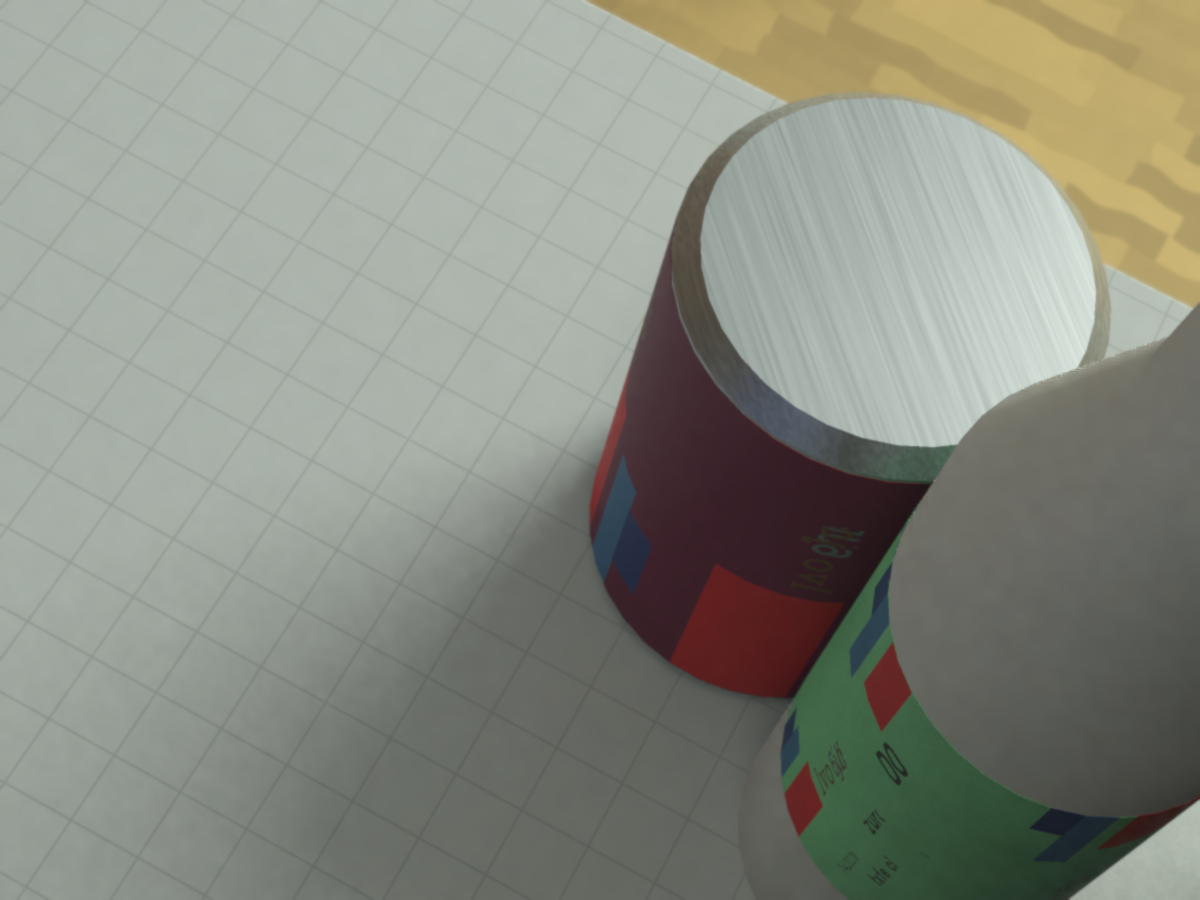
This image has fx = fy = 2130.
Which sits further from the lens, the can at <824, 369> or the spot at <757, 899>?
1) the spot at <757, 899>
2) the can at <824, 369>

1)

Work out how far the can at <824, 369> is from the spot at <817, 606>.
1) 2.4 inches
2) 1.1 inches

1)

What is the depth value of the spot at <728, 195>?
1) 27.9 inches
2) 13.7 inches

2)

what depth is the spot at <692, 235> at
1) 13.6 inches
2) 8.4 inches

1)

how much farther is the spot at <156, 282> compared to the spot at <761, 478>
1) 4.1 inches
2) 2.3 inches

1)

Say the depth of the spot at <817, 606>.
1) 15.0 inches
2) 32.3 inches

1)

Report the depth value at the spot at <878, 634>.
1) 12.6 inches
2) 19.5 inches

1)

Measure the spot at <692, 235> to the spot at <156, 282>, straight line.
1) 2.9 inches
2) 6.0 inches
3) 12.3 inches

2)

